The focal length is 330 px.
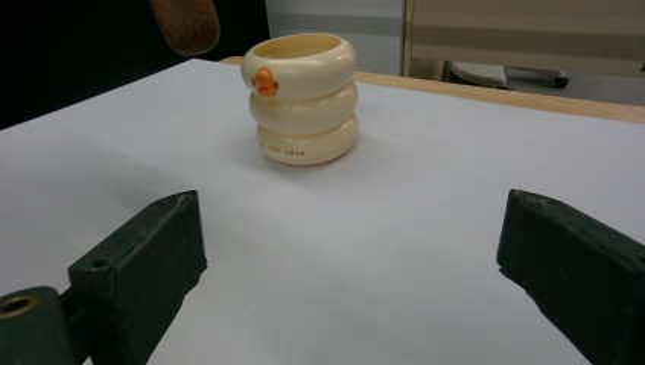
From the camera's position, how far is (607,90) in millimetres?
1669

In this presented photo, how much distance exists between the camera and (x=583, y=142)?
30.4cm

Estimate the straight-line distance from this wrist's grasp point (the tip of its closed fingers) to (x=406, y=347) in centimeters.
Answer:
10.5

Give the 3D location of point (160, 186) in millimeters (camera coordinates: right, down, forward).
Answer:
(-152, 4, 310)

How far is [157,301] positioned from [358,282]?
5.98 inches

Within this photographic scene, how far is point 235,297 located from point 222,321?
0.055ft

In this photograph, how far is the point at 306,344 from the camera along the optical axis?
0.580 ft

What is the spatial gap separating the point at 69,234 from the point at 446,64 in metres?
2.08

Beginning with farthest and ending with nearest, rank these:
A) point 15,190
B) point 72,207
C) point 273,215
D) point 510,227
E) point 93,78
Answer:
point 93,78
point 15,190
point 72,207
point 273,215
point 510,227

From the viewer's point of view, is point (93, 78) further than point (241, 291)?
Yes

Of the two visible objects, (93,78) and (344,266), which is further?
(93,78)

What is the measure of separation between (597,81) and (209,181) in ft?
7.26

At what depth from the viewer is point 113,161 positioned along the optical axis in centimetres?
35.4

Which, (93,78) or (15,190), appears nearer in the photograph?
(15,190)

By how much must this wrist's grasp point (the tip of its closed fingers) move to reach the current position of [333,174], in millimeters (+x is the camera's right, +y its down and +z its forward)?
(2, -14, 188)

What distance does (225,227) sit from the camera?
0.26 metres

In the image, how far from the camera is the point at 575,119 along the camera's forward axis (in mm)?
338

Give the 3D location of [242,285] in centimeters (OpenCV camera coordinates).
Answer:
(-5.1, 6.6, 21.1)

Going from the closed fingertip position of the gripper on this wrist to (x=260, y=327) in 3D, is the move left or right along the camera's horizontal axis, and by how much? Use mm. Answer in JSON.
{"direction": "left", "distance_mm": 43}

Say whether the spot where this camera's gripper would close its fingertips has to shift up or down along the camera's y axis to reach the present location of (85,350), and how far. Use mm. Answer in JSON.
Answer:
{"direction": "down", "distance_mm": 24}

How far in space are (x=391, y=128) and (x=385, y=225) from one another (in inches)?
5.91

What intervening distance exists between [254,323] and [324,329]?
0.134 feet

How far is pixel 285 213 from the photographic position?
0.26 m

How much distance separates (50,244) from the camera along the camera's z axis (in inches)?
10.15

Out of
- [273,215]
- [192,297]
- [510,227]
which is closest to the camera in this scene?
[510,227]

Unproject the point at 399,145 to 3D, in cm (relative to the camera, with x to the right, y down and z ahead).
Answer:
(7.7, -3.7, 33.0)

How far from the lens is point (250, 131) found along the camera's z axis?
1.256 ft
